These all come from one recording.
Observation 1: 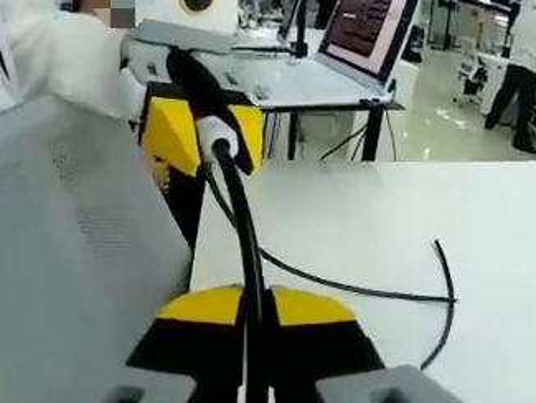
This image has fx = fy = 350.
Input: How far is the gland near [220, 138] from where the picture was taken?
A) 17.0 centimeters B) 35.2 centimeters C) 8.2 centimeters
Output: A)
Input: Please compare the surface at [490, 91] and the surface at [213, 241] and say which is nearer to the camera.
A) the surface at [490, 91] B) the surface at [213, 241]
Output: B)
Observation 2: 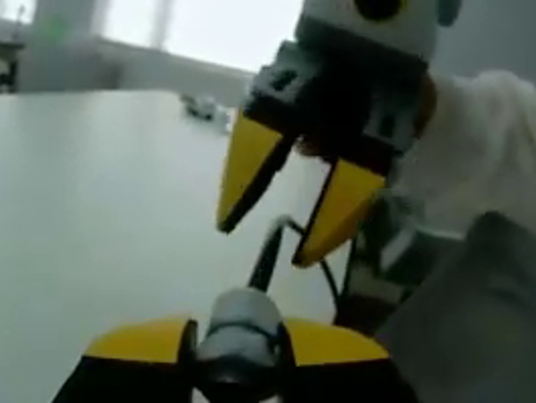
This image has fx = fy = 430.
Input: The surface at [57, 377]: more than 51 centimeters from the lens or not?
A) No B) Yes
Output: A)
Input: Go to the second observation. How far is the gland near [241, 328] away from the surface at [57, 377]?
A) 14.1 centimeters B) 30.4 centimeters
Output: B)
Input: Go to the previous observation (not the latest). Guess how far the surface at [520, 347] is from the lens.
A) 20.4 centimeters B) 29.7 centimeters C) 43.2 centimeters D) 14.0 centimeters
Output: B)
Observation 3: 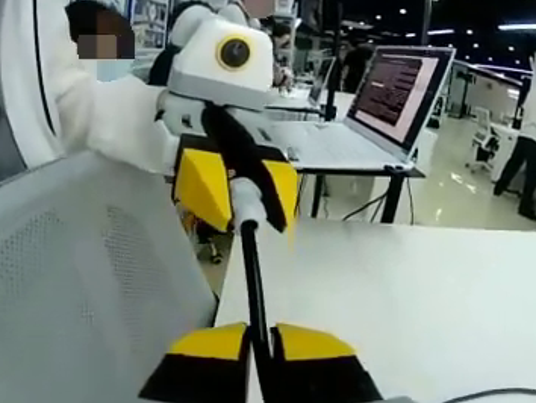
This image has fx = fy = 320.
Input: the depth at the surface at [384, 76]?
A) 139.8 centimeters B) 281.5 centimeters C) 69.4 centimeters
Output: C)
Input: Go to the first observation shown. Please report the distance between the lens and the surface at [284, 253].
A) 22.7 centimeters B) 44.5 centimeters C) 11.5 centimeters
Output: B)
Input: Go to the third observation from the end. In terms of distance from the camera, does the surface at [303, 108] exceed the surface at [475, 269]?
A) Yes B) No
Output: A)
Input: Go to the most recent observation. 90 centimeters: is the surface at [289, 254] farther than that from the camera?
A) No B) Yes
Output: A)
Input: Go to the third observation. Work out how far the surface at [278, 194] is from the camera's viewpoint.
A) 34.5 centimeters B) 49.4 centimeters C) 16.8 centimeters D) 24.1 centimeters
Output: C)
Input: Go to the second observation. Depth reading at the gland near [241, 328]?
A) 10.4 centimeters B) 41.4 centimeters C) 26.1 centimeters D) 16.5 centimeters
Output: A)
